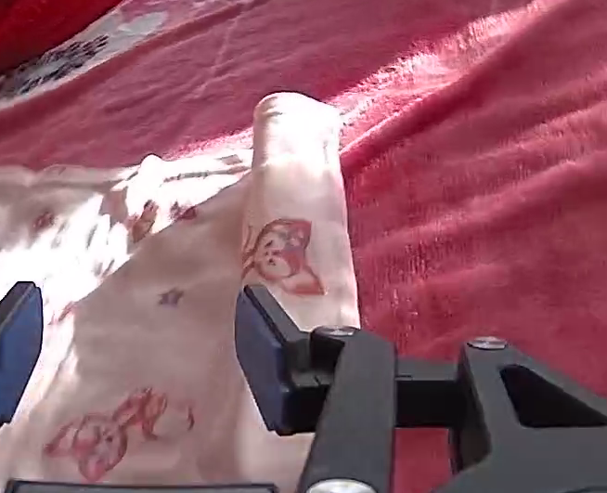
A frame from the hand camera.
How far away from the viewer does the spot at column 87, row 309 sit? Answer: 29.9 centimetres
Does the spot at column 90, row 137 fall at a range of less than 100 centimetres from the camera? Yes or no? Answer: yes
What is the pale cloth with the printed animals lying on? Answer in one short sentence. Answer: It is lying on a pinkish-red, fuzzy blanket.
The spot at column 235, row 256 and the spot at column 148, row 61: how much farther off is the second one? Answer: 20.7 centimetres
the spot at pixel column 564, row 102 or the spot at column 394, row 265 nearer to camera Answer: the spot at column 394, row 265
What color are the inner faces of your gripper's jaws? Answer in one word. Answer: Blue
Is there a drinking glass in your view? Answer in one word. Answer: No
